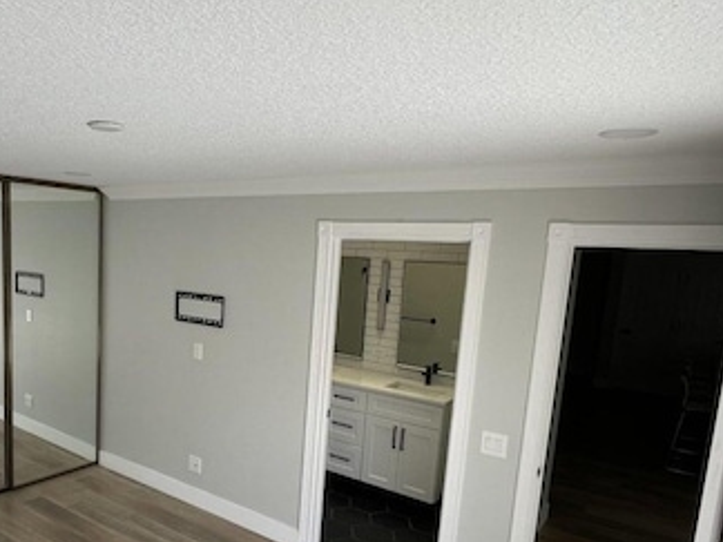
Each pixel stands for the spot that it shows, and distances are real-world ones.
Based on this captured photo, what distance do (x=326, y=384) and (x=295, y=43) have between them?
259 centimetres

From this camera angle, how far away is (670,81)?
1.70 m

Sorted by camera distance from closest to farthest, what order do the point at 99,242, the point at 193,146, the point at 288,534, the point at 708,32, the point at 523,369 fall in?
the point at 708,32 < the point at 193,146 < the point at 523,369 < the point at 288,534 < the point at 99,242

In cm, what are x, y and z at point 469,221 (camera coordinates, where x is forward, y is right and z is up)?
(323, 50, 22)

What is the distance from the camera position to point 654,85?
174cm

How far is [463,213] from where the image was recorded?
3246mm

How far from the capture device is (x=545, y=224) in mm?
3082

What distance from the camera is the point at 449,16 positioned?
4.06 feet

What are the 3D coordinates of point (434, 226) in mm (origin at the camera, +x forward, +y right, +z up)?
(3313, 335, 211)

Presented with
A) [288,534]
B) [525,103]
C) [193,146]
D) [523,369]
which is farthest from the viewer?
[288,534]

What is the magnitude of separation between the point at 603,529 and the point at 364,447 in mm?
1741

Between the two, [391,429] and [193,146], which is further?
[391,429]

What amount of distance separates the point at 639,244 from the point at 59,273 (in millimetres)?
4002

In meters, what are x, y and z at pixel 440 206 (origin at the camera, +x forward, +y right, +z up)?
(3.30, 0.36, 0.31)

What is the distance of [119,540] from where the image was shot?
11.2ft

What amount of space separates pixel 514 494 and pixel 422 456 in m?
1.31

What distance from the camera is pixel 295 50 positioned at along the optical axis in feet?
4.56

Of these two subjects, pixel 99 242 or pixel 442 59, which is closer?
pixel 442 59

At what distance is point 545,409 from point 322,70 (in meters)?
2.14

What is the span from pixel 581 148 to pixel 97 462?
4.13 metres

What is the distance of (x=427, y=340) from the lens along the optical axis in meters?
4.92

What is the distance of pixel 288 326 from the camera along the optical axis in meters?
3.71

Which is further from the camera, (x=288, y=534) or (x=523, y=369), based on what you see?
(x=288, y=534)
